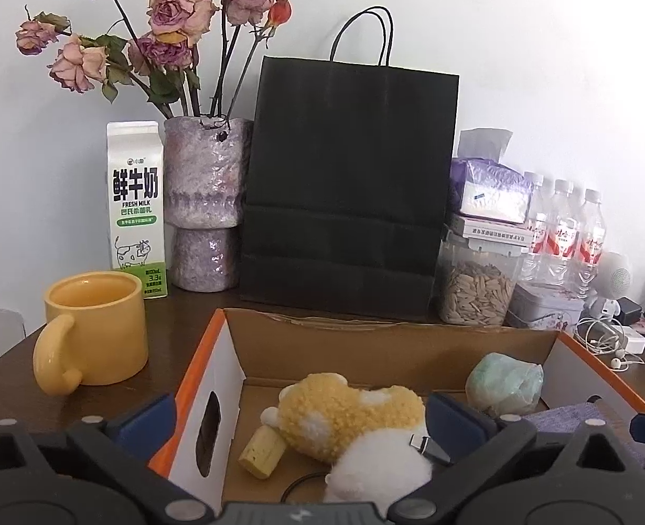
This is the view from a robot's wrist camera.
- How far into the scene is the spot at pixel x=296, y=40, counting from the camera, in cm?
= 52.8
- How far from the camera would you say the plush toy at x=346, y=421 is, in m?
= 0.220
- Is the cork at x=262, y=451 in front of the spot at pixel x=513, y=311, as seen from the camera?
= Yes
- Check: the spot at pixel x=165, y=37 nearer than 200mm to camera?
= No
